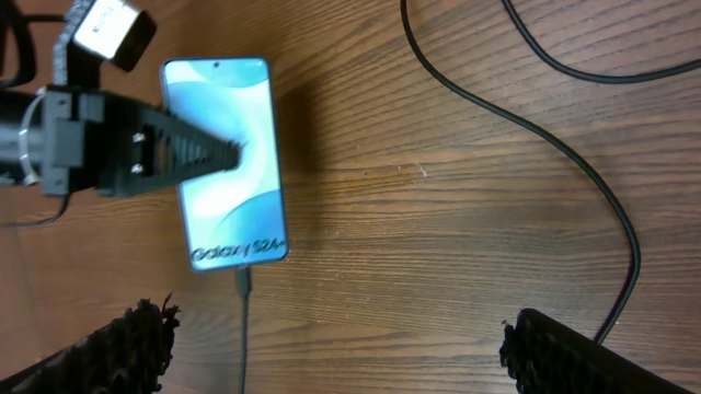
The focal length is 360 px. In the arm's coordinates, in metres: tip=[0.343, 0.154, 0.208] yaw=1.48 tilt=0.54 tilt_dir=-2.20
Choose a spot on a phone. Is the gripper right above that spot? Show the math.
Phone: pixel (217, 91)
Spot straight below the gripper: (473, 201)
Gap right in the picture ≈ -0.164 m
Gap up in the picture ≈ 0.082 m
Picture right, in the arm's axes = (cos(yaw), sin(yaw)) = (cos(1.48), sin(1.48)) = (0.091, 0.996)
Picture up, in the arm's axes = (-sin(yaw), cos(yaw)) = (-0.996, 0.091)
Move = gap right × picture right + gap up × picture up = -0.164 × (0.091, 0.996) + 0.082 × (-0.996, 0.091) = (-0.097, -0.156) m
New position = tip + move = (0.343, 0.154) + (-0.097, -0.156) = (0.246, -0.002) m
Length of the move = √((-0.097)² + (-0.156)²) = 0.184 m
Lined up (within 0.02 m)? 0.184 ≥ 0.02, so no
